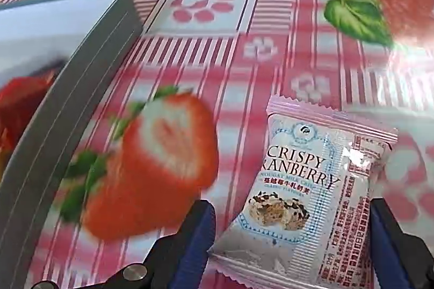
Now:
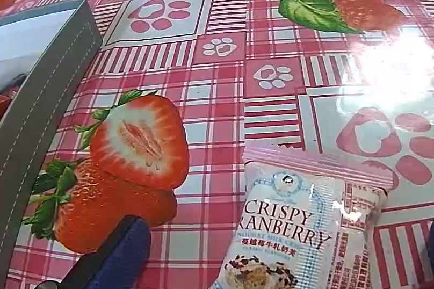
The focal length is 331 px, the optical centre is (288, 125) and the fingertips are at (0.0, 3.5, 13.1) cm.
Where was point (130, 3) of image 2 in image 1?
out of view
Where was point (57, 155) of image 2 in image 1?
[89, 145]
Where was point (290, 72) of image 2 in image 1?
[328, 84]
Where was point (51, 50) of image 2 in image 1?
[91, 39]
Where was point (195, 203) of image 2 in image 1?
[221, 201]
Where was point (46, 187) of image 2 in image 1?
[77, 175]
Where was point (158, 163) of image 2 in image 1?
[188, 165]
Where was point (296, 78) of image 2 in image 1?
[333, 92]
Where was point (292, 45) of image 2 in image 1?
[333, 55]
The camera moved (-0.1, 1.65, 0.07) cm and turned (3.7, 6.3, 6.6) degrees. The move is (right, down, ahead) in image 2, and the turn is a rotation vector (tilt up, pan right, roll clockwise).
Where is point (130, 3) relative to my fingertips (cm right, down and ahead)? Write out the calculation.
In image 1: out of view, so can't triangulate
Estimated depth ≈ 22.6 cm
Right of the camera ≈ -12.4 cm
Down from the camera ≈ -9.6 cm
Offset = (right, down, depth) - fingertips = (-12.4, -9.6, 22.6) - (0.0, 3.5, 13.1) = (-12.4, -13.1, 9.5) cm
Is that point where the fingertips would close? no
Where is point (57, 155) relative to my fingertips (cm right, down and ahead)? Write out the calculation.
In image 1: (89, 145)
Lens distortion: noticeable, but triangulation still works here
Corrected for the turn = (89, 145) rotated by (-3.7, -6.3, -6.6) degrees = (39, 196)
Shift in y = 196 - 155 = 41 px
Pixels from centre = 196 - 125 = 71 px
Depth = (focal length × move down - pixels from centre × move ahead) / shift = (331 × 1.65 - 71 × 0.07) / 41 = (546.15 - 4.97) / 41 = 541.18 / 41 = 13.2 cm
Right of the camera ≈ -11.3 cm
Down from the camera ≈ 1.5 cm
Offset = (right, down, depth) - fingertips = (-11.3, 1.5, 13.2) - (0.0, 3.5, 13.1) = (-11.3, -2.0, 0.1) cm
Is that point where the fingertips would close? no
